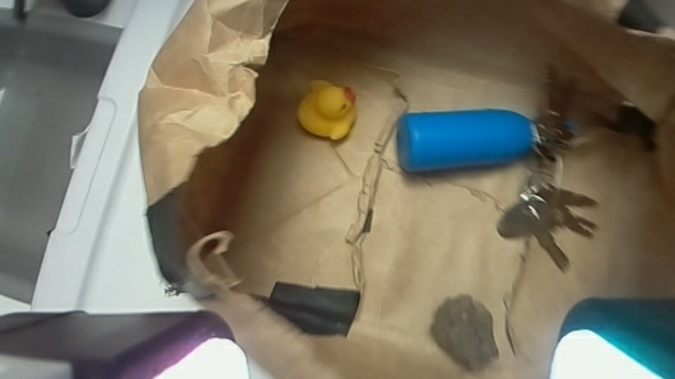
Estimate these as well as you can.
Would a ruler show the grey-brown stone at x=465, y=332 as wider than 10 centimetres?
no
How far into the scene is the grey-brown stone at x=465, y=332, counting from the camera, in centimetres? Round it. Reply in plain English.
The grey-brown stone at x=465, y=332 appears at a camera distance of 24 centimetres.
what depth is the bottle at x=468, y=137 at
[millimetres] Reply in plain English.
In camera coordinates, the bottle at x=468, y=137 has a depth of 234 millimetres.
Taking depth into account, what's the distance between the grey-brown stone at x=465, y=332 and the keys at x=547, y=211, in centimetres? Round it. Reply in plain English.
As the crow flies, the grey-brown stone at x=465, y=332 to the keys at x=547, y=211 is 9 centimetres.
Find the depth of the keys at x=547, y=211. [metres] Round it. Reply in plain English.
The keys at x=547, y=211 is at a depth of 0.26 metres.
